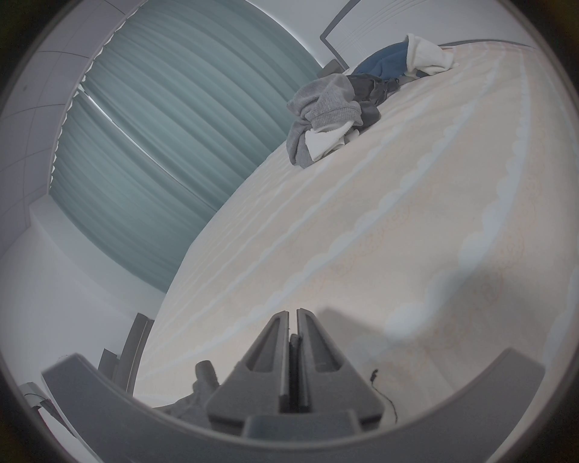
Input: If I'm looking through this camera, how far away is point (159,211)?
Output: approx. 133.5cm
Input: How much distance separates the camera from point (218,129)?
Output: approx. 113.1cm
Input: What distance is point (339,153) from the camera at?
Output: approx. 22.7cm
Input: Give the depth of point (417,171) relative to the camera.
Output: approx. 11.0cm
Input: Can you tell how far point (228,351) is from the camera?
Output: approx. 14.0cm
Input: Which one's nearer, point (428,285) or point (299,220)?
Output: point (428,285)
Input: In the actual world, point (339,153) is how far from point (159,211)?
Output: approx. 181.1cm
